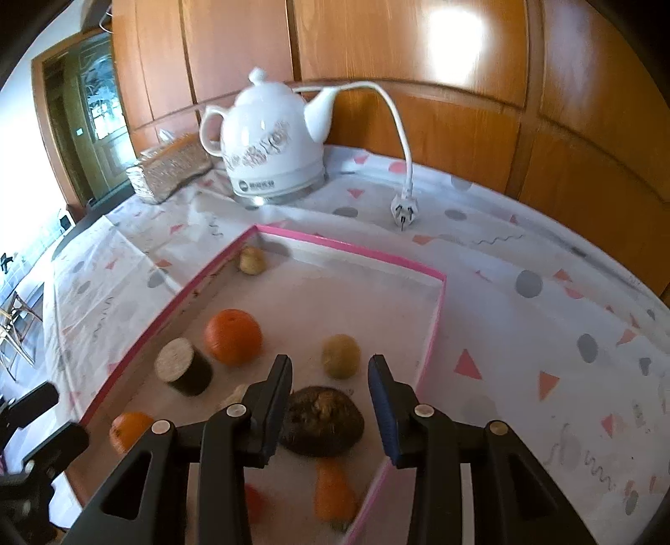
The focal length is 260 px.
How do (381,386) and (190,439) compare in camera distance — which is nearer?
(190,439)

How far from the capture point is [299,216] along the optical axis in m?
0.28

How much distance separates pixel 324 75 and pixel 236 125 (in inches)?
7.41

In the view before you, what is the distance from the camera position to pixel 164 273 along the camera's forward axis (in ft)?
0.83

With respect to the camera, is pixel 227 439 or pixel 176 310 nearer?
pixel 227 439

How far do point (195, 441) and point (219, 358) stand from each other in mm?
95

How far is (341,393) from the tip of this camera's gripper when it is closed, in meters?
0.02

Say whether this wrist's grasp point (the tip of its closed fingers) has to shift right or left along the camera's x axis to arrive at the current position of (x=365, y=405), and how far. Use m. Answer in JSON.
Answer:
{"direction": "right", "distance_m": 0.022}

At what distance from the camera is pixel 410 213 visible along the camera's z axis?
0.27m

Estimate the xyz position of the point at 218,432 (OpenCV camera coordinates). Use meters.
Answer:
(-0.032, 0.041, 0.063)

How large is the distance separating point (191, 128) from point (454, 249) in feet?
2.56

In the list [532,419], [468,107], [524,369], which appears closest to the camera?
[532,419]

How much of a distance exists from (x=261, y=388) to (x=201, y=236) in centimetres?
26.0

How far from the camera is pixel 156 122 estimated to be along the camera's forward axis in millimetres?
646

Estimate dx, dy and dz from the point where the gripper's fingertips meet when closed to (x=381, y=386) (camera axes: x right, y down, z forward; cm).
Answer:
(1.9, 0.0, -3.6)

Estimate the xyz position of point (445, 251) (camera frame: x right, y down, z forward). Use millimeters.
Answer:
(114, -40, 231)

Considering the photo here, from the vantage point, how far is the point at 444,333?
183 mm

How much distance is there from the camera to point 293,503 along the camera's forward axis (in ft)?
0.35

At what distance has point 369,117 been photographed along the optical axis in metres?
0.34

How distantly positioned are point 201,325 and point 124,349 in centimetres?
9.4

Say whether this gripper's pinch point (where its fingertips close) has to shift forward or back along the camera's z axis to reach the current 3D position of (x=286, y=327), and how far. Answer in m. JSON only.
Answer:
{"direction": "forward", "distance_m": 0.063}

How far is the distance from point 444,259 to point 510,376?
0.405 feet

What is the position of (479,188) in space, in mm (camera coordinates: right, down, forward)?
(203, -139, 284)

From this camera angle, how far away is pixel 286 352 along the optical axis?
178 mm

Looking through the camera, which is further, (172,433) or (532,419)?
(532,419)

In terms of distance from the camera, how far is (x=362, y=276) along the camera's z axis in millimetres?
216

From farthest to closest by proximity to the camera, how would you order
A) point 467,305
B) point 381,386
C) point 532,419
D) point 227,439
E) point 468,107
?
point 468,107, point 467,305, point 532,419, point 381,386, point 227,439
